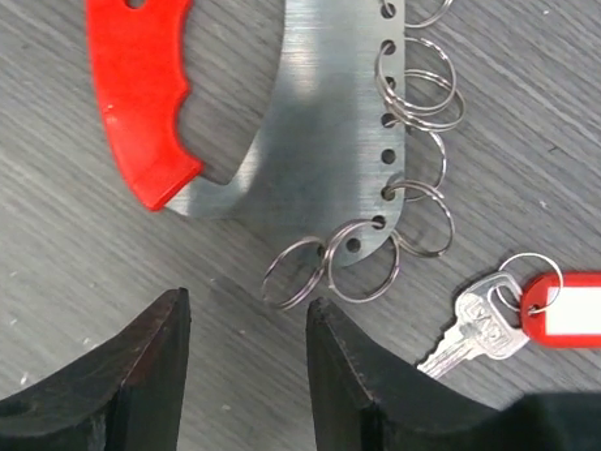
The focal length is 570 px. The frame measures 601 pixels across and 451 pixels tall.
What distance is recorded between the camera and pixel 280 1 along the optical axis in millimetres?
163

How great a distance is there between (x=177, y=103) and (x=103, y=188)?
0.03 m

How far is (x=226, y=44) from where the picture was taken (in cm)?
16.2

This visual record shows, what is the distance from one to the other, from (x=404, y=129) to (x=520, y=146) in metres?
0.03

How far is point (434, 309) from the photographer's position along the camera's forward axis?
170 millimetres

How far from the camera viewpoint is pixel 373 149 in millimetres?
166

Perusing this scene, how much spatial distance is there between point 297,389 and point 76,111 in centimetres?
10.4

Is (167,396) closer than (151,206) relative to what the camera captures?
Yes

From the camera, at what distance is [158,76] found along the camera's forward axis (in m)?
0.16

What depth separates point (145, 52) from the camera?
0.16m

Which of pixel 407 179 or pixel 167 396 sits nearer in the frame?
pixel 167 396

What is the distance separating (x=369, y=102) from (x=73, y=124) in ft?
0.28

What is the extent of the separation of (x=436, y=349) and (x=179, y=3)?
12.4 cm

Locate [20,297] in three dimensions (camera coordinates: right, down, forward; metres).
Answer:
(-0.083, 0.021, 0.160)

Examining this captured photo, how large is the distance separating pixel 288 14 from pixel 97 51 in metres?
0.06

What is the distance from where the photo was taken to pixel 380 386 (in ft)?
0.28

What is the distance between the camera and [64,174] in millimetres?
160

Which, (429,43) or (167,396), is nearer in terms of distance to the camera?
(167,396)

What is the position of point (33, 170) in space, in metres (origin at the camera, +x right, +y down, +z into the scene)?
(-0.078, -0.016, 0.159)

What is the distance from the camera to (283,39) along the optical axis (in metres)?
0.16

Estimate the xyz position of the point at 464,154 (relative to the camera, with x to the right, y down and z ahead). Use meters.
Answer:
(0.047, -0.020, 0.168)
